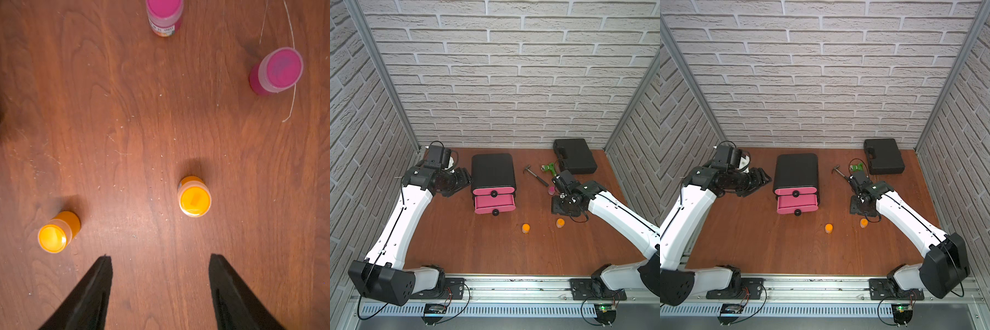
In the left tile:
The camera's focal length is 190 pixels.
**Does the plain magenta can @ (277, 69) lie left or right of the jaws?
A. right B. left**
A

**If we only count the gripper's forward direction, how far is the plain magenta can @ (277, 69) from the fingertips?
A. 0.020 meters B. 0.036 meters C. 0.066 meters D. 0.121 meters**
D

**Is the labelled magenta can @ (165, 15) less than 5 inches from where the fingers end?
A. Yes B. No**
B

